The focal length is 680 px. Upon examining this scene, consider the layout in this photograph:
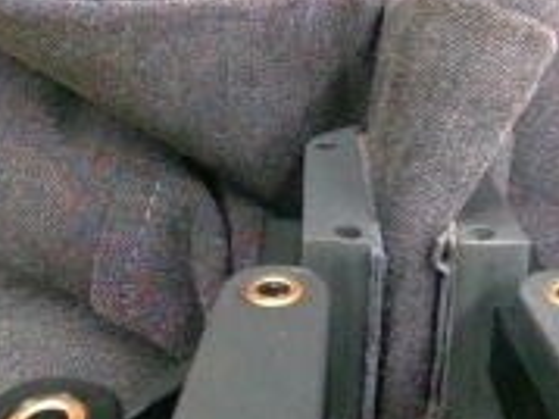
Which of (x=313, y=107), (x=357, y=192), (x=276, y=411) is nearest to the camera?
(x=276, y=411)

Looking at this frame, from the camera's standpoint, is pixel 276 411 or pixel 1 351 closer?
pixel 276 411

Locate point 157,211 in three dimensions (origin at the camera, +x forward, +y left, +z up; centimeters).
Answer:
(11.0, 1.9, 0.0)

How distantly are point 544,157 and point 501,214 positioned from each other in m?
0.04

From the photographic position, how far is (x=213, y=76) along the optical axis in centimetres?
10.1

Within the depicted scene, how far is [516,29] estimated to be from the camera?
80mm

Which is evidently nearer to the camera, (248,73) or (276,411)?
(276,411)

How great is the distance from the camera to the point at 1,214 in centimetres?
11.5

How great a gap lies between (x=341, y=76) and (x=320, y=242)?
37mm

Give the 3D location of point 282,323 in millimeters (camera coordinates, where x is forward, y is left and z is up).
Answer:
(67, 0, -11)

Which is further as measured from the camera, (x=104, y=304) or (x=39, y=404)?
(x=104, y=304)

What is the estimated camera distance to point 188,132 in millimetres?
107

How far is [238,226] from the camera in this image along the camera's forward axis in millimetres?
111

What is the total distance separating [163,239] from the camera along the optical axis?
0.358 feet

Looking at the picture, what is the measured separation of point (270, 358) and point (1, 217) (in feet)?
0.23

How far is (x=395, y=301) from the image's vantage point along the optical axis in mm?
84

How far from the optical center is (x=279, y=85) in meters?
0.10

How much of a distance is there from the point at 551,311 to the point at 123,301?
6.6cm

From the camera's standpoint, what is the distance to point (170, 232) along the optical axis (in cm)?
11.0

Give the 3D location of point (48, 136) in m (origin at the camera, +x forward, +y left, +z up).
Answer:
(0.119, 0.040, 0.013)

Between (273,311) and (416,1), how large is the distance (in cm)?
4.5

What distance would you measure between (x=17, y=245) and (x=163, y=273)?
26mm

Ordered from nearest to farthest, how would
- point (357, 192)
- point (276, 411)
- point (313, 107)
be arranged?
1. point (276, 411)
2. point (357, 192)
3. point (313, 107)
